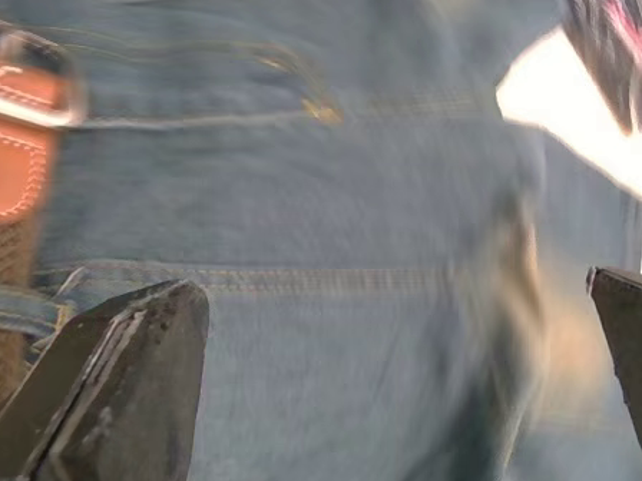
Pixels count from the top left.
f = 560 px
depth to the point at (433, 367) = 0.281 m
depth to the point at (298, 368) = 0.238 m
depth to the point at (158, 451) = 0.076 m
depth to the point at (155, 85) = 0.225 m
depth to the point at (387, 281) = 0.279 m
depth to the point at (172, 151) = 0.225 m
